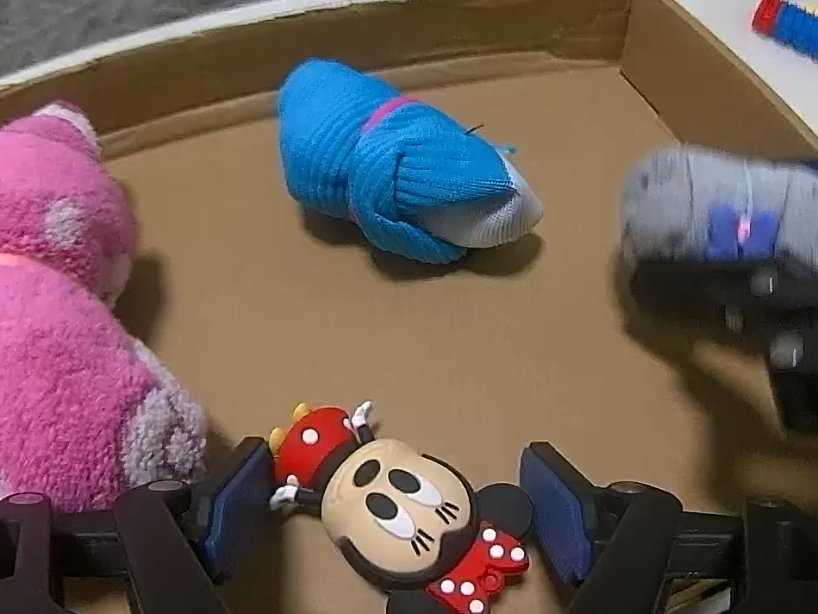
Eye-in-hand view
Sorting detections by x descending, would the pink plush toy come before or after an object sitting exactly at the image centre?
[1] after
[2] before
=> 1
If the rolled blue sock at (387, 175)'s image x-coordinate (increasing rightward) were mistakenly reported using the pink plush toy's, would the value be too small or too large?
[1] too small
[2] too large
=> 1
